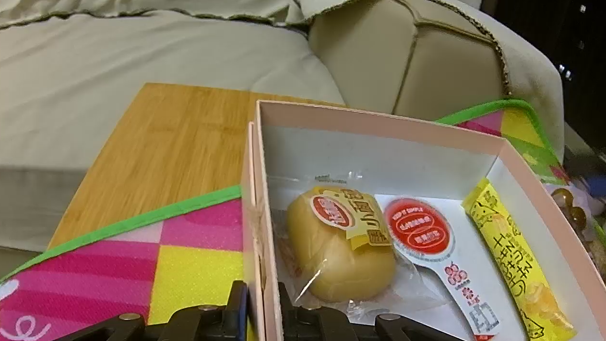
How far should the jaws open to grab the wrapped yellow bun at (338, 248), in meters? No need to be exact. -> Looks like 0.05m.
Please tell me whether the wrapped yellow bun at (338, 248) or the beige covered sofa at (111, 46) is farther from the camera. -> The beige covered sofa.
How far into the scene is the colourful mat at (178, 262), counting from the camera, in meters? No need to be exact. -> Roughly 0.19m.
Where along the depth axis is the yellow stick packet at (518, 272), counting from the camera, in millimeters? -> Roughly 178mm.
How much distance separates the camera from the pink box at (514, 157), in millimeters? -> Its depth is about 199mm.
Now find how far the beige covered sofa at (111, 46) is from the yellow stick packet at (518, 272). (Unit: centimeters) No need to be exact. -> The distance is about 68cm.
